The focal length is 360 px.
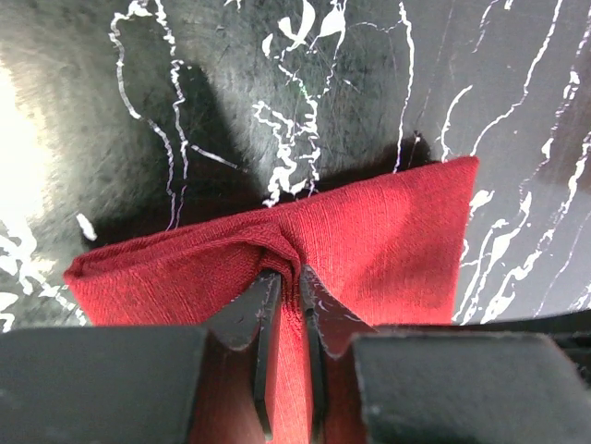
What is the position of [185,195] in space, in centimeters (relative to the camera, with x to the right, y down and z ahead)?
(-4.0, -1.1, 13.0)

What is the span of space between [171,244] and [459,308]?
195 millimetres

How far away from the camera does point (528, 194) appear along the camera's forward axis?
0.208 m

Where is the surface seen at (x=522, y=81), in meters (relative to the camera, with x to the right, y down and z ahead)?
(0.104, -0.066, 0.165)

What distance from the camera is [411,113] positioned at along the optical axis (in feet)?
0.492

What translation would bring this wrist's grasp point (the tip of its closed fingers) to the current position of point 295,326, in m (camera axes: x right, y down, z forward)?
(0.001, 0.026, 0.011)

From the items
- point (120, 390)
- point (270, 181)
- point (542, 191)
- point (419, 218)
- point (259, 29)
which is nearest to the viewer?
point (120, 390)

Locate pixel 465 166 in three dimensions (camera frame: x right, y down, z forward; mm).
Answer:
(78, -27, 166)

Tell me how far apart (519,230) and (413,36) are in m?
0.149

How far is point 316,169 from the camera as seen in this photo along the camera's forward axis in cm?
14.6

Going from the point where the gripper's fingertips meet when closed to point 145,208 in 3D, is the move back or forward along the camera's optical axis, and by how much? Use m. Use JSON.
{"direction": "back", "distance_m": 0.023}

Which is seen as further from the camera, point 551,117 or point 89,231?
point 551,117

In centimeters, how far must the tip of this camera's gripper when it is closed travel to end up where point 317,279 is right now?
2.6

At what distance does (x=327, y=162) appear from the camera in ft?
0.478

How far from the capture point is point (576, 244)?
259 mm

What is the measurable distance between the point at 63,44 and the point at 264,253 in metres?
0.090

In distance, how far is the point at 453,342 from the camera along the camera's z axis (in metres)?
0.033

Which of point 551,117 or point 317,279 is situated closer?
point 317,279

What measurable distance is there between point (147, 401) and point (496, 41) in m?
0.179

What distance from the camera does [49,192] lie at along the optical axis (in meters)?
0.112

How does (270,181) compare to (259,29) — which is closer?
(259,29)

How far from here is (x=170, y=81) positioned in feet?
0.363

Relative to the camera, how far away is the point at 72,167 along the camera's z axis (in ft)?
0.365

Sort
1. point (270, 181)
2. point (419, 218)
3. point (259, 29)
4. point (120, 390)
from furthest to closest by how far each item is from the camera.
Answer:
point (419, 218) > point (270, 181) > point (259, 29) > point (120, 390)

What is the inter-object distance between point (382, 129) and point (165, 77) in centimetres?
8.5

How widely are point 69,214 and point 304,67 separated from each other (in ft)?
0.304

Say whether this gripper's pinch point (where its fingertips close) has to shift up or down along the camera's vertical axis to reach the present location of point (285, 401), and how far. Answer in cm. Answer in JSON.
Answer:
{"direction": "down", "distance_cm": 7.2}
